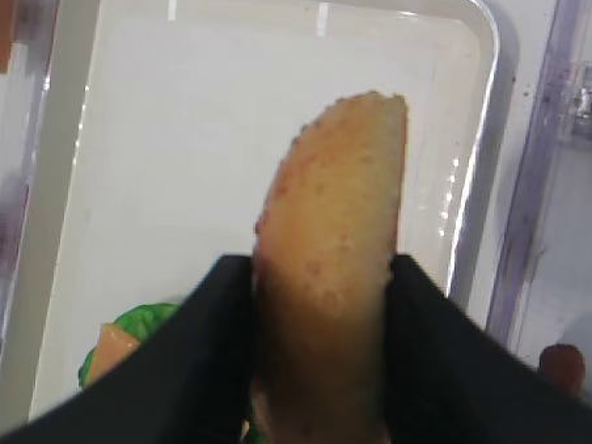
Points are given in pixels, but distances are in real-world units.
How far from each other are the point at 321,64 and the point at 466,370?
28.1 cm

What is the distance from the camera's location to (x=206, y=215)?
376mm

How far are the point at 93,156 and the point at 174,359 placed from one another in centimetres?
34.2

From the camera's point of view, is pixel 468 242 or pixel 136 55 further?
pixel 136 55

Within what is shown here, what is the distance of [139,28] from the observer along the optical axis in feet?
1.258

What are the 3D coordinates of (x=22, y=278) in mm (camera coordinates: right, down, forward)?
(-167, 34, 404)

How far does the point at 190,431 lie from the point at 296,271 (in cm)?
3.4

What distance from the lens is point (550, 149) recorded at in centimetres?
30.2

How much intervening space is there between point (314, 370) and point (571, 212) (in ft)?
0.789

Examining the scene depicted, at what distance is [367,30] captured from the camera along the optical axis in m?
0.330

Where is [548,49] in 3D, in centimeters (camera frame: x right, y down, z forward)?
(12.1, -8.3, 30.0)

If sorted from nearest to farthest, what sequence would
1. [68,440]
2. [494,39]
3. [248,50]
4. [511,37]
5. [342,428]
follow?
[68,440] < [342,428] < [494,39] < [511,37] < [248,50]

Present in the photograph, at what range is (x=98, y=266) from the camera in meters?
0.407

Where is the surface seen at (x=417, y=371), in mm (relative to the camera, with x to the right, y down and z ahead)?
(17, 20, 89)

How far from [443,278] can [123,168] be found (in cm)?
20.3

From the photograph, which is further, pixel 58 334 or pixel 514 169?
pixel 58 334

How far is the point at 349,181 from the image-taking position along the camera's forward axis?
0.101 metres

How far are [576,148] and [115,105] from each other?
264 mm

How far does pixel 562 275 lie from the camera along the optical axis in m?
0.306

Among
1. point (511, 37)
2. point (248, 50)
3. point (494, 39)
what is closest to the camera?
point (494, 39)

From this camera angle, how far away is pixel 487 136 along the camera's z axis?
309mm

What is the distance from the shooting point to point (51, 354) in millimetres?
426

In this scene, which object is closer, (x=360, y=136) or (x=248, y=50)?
(x=360, y=136)
